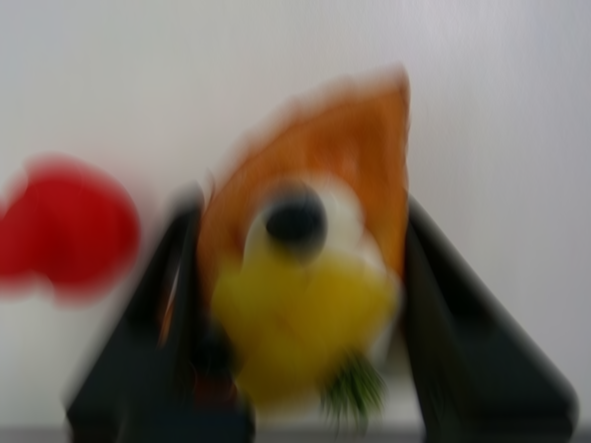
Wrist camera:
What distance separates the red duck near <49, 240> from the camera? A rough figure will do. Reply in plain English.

I'd estimate 12 centimetres.

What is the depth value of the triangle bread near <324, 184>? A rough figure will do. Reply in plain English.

Around 10 centimetres.

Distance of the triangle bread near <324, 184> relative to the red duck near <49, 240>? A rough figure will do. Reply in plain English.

Looks like 9 centimetres.

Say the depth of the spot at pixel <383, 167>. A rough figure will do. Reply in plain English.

10 centimetres from the camera.

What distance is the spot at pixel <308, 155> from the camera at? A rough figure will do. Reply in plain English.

Roughly 10 centimetres.

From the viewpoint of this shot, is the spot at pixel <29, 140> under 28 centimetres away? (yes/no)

Yes.

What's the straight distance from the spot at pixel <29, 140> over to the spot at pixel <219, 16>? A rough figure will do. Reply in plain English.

Best guess: 8 centimetres.

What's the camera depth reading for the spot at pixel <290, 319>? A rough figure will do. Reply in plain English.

That's 9 centimetres.

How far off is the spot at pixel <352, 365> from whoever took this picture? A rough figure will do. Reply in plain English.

10 centimetres from the camera.

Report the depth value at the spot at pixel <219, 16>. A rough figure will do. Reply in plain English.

I'd estimate 13 centimetres.

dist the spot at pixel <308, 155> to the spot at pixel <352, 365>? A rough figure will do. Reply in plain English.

Approximately 5 centimetres.

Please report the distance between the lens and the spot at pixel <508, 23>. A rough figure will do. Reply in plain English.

I'd estimate 13 centimetres.

